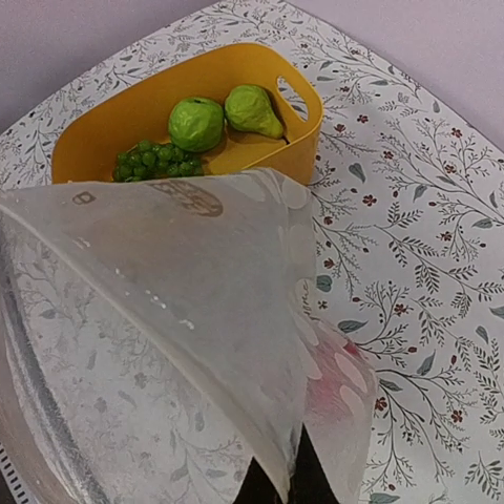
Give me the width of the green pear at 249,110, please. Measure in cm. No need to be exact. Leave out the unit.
6
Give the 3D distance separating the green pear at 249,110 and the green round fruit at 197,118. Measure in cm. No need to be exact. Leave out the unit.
7
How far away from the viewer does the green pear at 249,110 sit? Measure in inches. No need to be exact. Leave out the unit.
17
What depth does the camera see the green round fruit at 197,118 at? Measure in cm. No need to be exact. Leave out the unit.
42
